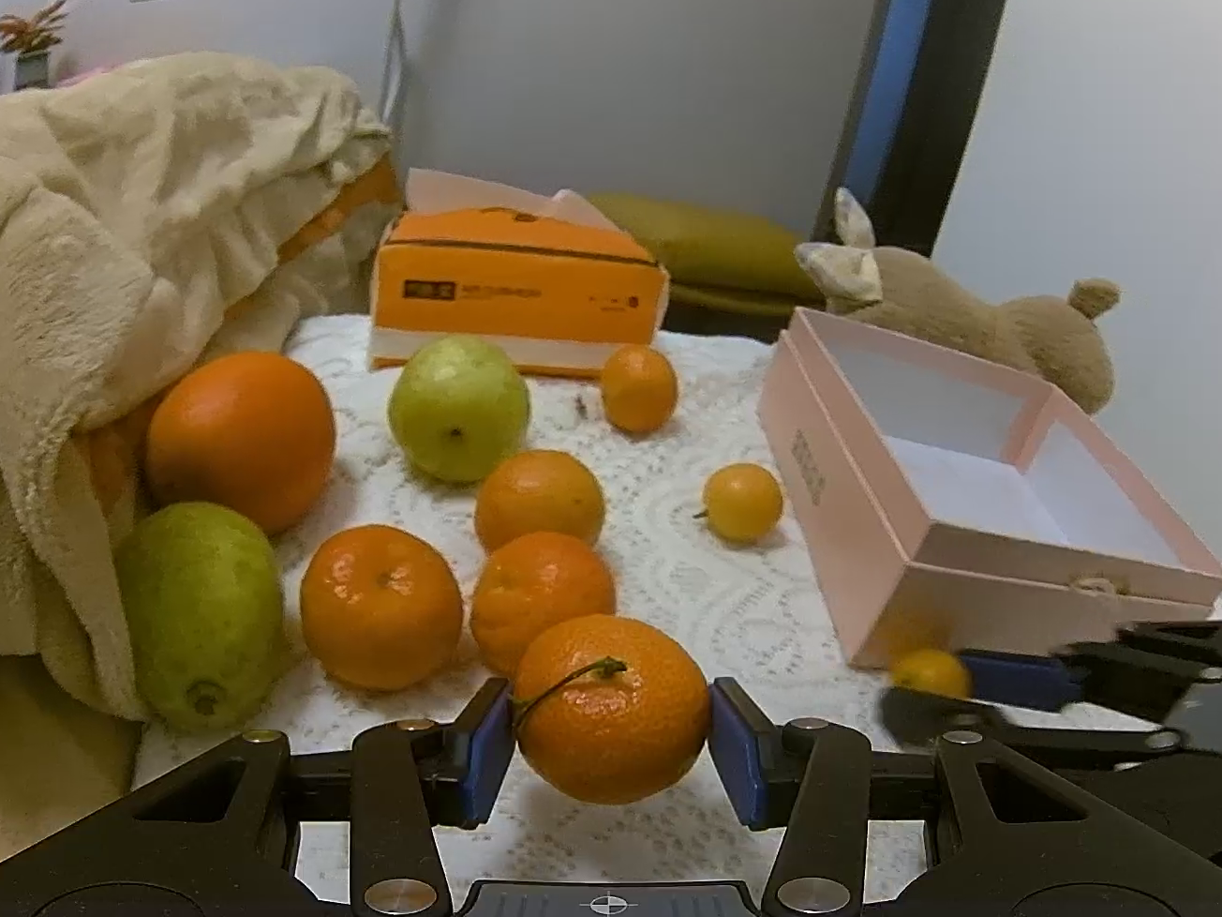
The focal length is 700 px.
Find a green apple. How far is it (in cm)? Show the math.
Location: (460, 405)
Edge pixels: (406, 455), (509, 360)
Apparent size = √((509 - 406)² + (455 - 360)²) = 140 px
Physical size ≈ 5.6 cm
Depth = focal length · physical size / apparent size = 700 · 5.6 / 140 = 28.0 cm
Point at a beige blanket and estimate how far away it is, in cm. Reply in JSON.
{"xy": [53, 253], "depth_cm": 11.3}
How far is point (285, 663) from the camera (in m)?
0.198
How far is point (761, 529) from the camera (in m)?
0.288
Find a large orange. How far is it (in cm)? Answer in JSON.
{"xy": [241, 435], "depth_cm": 21.2}
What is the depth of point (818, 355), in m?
0.315
